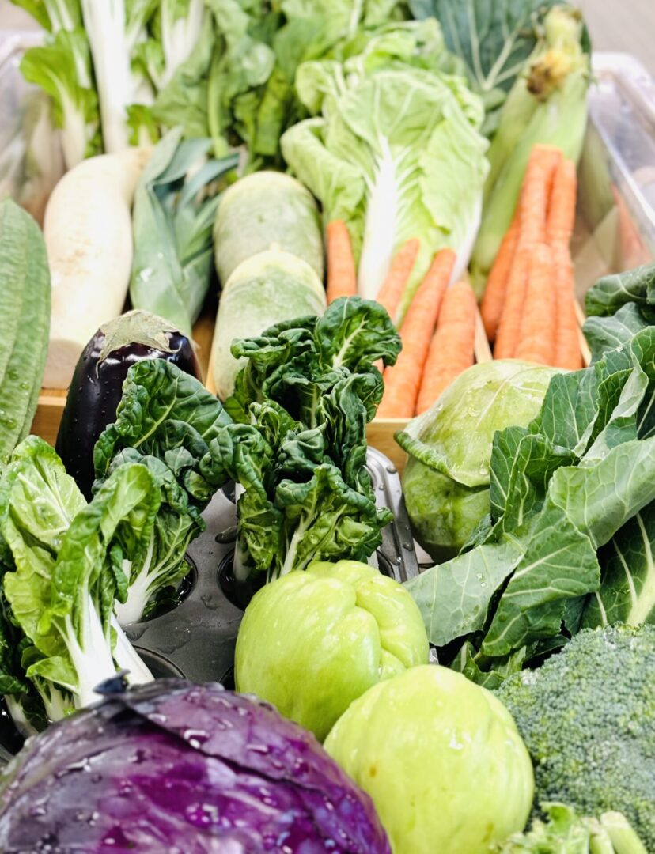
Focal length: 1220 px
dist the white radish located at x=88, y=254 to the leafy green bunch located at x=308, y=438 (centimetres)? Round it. I'd say 42 cm.
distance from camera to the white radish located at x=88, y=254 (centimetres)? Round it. 105 cm.
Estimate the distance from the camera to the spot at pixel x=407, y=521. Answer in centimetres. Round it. Close to 82 cm.
